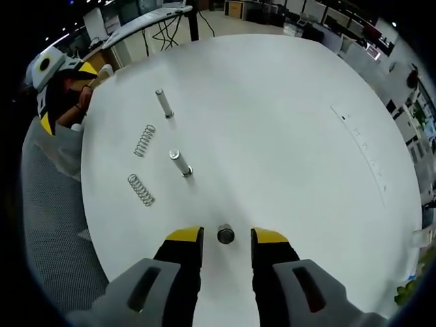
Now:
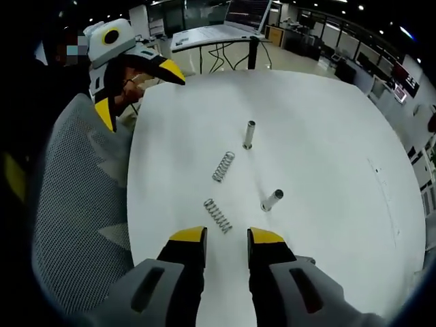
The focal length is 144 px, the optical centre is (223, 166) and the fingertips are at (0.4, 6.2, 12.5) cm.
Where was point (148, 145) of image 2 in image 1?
[95, 140]
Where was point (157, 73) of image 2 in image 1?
[84, 76]
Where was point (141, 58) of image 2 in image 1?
[69, 70]
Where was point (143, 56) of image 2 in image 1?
[69, 68]
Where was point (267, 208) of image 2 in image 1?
[185, 173]
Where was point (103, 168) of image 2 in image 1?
[59, 170]
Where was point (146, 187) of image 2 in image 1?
[93, 179]
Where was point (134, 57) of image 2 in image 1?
[64, 71]
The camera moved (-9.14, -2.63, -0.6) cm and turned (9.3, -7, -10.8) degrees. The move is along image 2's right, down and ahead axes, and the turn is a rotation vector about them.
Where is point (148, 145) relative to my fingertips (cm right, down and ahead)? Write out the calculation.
In image 1: (95, 140)
Lens distortion: too large to triangulate
Depth ≈ 26.4 cm
Right of the camera ≈ -15.1 cm
Down from the camera ≈ -4.2 cm
From the fingertips = (right, down, depth) − fingertips = (-15.1, -4.2, 26.4) − (0.4, 6.2, 12.5) = (-15.5, -10.4, 13.9) cm
Would closing now pinch that exact spot? no
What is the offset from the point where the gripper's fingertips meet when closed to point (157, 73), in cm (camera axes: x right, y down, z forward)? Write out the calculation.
In image 1: (84, 76)
Lens distortion: too large to triangulate
Depth ≈ 15.3 cm
Right of the camera ≈ -9.0 cm
Down from the camera ≈ -12.8 cm
From the fingertips = (right, down, depth) − fingertips = (-9.0, -12.8, 15.3) − (0.4, 6.2, 12.5) = (-9.4, -19.0, 2.8) cm
Would closing now pinch that exact spot? no
